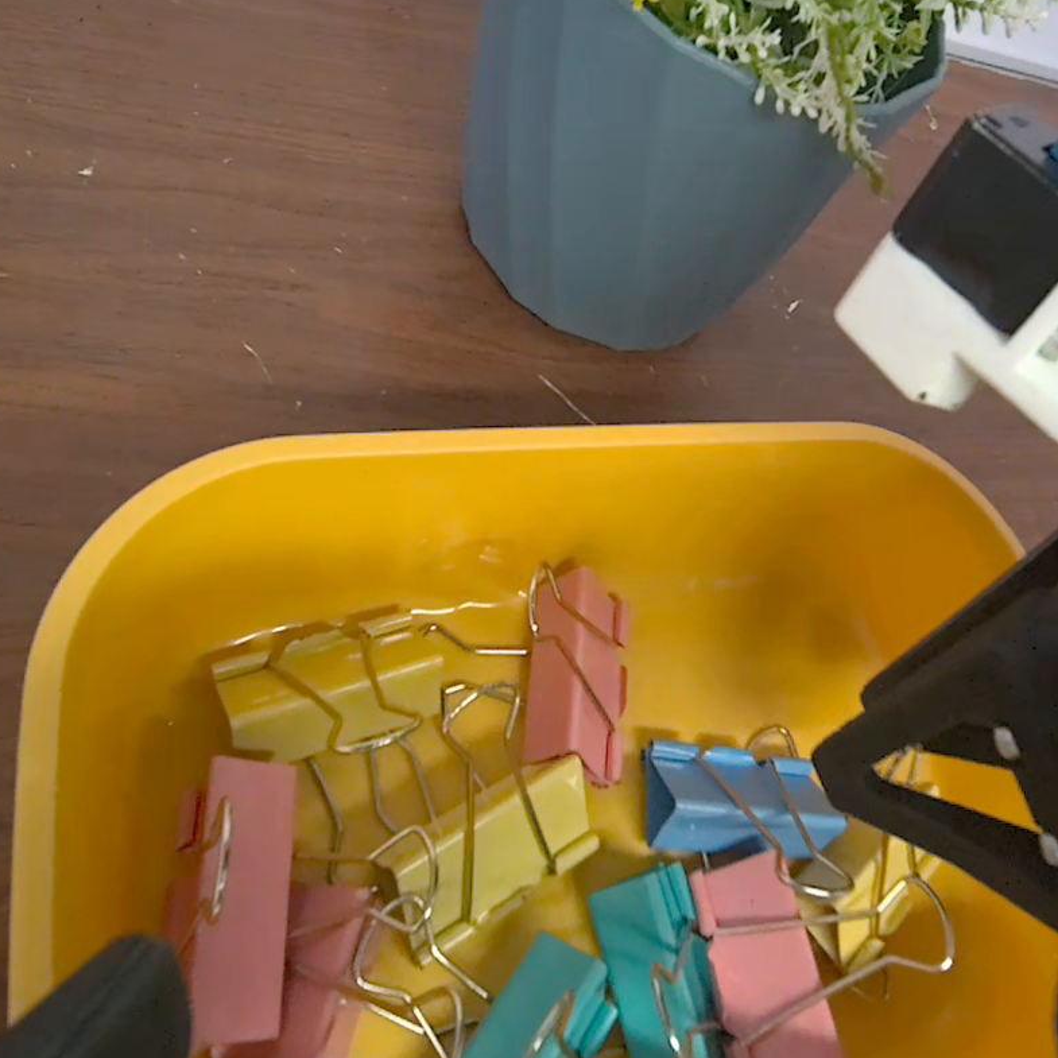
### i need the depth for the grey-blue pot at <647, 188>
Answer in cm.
25.4 centimetres

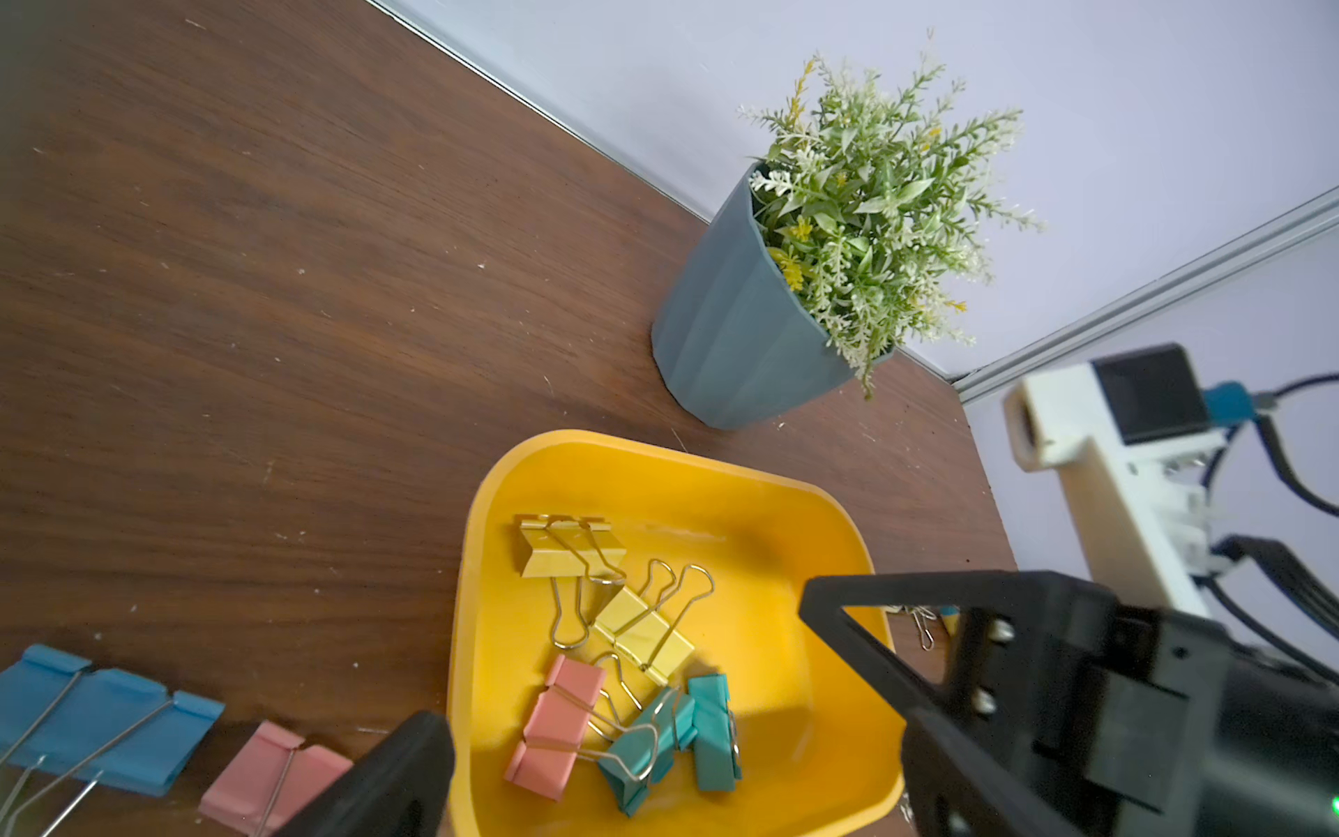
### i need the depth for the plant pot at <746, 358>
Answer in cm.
28.1 centimetres

